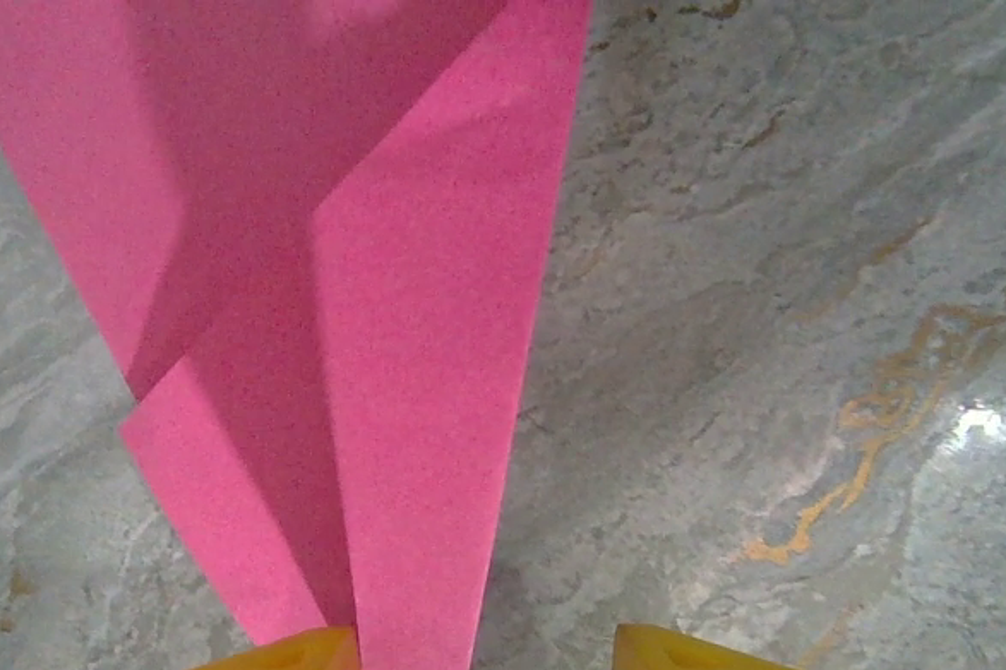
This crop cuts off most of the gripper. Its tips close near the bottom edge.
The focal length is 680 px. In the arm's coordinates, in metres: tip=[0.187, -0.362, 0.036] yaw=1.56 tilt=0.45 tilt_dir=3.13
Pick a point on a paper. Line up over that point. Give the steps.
Paper: pixel (297, 197)
Spot straight below the gripper: (483, 624)
Offset right in the picture: about -0.030 m
Offset up in the picture: about 0.069 m
Picture right, in the arm's axes = (cos(yaw), sin(yaw)) = (cos(1.56), sin(1.56)) = (0.011, 1.000)
Picture up, in the arm's axes = (-sin(yaw), cos(yaw)) = (-1.000, 0.011)
Move = offset right * picture right + offset up * picture up = -0.030 * (0.011, 1.000) + 0.069 * (-1.000, 0.011) = (-0.069, -0.029) m
New position = tip + move = (0.187, -0.362) + (-0.069, -0.029) = (0.118, -0.391) m
Length of the move = sqrt((-0.069)^2 + (-0.029)^2) = 0.075 m
Lined up to begin with (within 0.02 m)? 0.075 >= 0.02, so no
